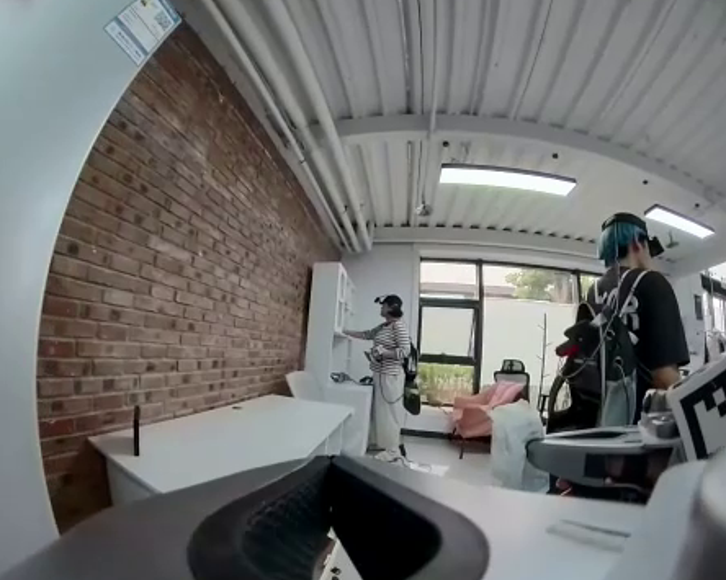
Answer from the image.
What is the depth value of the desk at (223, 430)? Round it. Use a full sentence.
From the lens, the desk at (223, 430) is about 75 cm away.
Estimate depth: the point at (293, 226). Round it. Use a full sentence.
From where the picture was taken, the point at (293, 226) is about 204 cm away.
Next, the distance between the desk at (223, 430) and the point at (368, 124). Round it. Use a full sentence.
Measured in 3D, the distance from the desk at (223, 430) to the point at (368, 124) is 222 cm.
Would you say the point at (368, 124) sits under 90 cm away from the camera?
no
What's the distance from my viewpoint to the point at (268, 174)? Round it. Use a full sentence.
In this image, the depth of the point at (268, 174) is roughly 161 cm.
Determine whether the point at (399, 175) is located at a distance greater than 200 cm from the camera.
yes
